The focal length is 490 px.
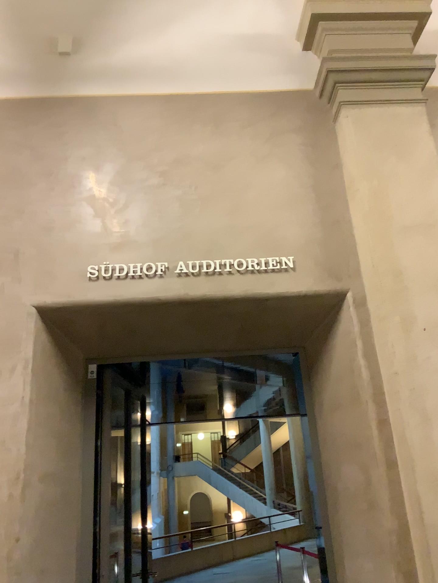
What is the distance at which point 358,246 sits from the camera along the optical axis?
2.83 m

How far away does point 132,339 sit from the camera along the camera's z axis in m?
3.08

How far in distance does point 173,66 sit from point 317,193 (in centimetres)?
139

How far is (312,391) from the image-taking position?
3.19 metres

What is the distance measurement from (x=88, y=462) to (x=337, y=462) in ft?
5.00

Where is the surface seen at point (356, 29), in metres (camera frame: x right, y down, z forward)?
(0.93, -1.74, 3.29)

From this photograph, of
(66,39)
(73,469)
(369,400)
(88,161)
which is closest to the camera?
(369,400)

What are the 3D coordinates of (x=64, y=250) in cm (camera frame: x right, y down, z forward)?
(-91, -21, 287)

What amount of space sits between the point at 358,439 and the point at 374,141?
179 centimetres

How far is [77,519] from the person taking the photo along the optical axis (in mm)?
2867

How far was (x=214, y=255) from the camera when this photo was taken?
2.90 m

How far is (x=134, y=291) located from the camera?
2.78 m

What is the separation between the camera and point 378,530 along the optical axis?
244 centimetres

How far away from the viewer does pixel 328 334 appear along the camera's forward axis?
3023mm

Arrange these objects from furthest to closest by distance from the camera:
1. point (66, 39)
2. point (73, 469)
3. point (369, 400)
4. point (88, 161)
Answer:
1. point (66, 39)
2. point (88, 161)
3. point (73, 469)
4. point (369, 400)

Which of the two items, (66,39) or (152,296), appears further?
(66,39)

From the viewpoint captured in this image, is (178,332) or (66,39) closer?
(178,332)

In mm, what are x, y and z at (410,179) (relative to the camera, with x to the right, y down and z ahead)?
(1156, -634, 2916)

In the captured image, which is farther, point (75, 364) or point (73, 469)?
point (75, 364)

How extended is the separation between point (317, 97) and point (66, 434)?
2.72 metres

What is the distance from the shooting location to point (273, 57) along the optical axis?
348cm

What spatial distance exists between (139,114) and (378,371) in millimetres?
2231

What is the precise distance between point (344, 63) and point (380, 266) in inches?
55.7
